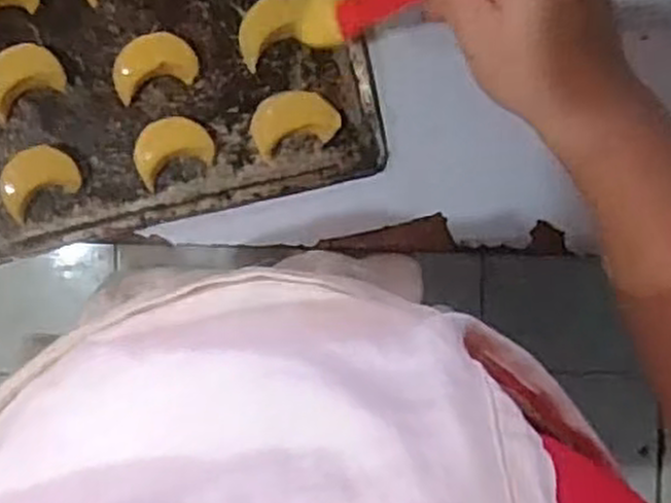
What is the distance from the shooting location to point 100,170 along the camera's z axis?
0.605m

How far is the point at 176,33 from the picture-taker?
61.3cm

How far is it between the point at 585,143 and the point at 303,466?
246mm

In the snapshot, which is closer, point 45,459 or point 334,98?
point 45,459

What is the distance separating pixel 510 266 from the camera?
667 millimetres

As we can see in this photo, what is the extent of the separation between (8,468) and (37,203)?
338 millimetres

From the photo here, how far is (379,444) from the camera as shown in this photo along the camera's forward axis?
0.228 meters

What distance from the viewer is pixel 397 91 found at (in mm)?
645

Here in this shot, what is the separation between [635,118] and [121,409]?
0.271m

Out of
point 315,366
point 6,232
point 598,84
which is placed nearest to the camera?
point 315,366

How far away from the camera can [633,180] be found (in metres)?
0.403

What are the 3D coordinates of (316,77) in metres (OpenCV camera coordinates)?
(-0.015, -0.133, 0.626)

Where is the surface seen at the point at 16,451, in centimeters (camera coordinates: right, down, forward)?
(-11.8, 7.4, 29.0)

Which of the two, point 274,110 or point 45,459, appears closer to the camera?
point 45,459

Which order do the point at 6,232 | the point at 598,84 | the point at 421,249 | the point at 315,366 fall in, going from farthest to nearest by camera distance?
1. the point at 421,249
2. the point at 6,232
3. the point at 598,84
4. the point at 315,366

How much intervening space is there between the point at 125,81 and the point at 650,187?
369 millimetres

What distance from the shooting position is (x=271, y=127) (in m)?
0.608

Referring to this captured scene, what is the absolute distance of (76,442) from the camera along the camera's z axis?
284 millimetres

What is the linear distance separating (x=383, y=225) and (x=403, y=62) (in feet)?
0.420

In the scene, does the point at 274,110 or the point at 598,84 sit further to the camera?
the point at 274,110

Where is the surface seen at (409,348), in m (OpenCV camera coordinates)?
(0.024, 0.032, 0.276)

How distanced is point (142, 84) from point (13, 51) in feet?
0.312

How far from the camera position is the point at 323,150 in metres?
0.632
